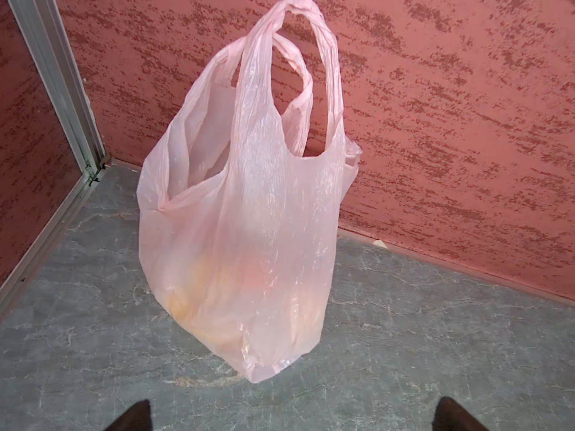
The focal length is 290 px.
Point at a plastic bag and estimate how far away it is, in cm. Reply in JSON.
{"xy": [241, 220], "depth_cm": 25.8}
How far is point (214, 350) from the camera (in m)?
0.387
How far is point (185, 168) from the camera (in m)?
0.313
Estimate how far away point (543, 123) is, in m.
0.375
